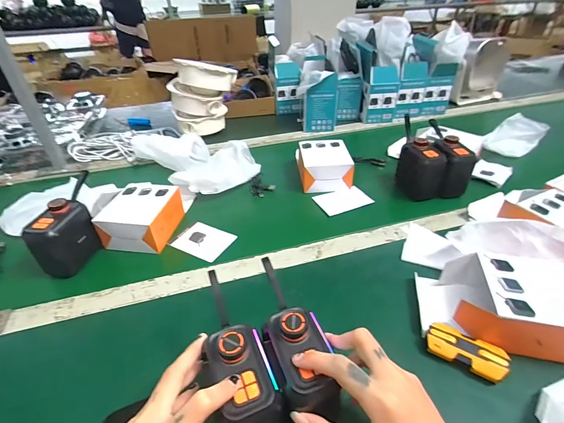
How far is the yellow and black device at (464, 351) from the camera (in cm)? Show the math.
Opposite edges: (426, 333), (509, 371)
Real size ~ 10.1 cm
Size in pixels = sqrt((509 - 426)**2 + (371 - 333)**2) = 91 px
Focal length ~ 310 px
Distance = focal length * real size / size in pixels = 310 * 10.1 / 91 = 34.4 cm
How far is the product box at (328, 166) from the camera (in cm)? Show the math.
Opposite edges: (297, 164), (354, 164)
Real size ~ 12.2 cm
Size in pixels = 354 - 297 = 57 px
Distance = focal length * real size / size in pixels = 310 * 12.2 / 57 = 66.4 cm
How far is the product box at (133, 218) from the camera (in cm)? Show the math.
Opposite edges: (92, 218), (183, 218)
Real size ~ 15.7 cm
Size in pixels = 183 - 92 = 91 px
Distance = focal length * real size / size in pixels = 310 * 15.7 / 91 = 53.5 cm
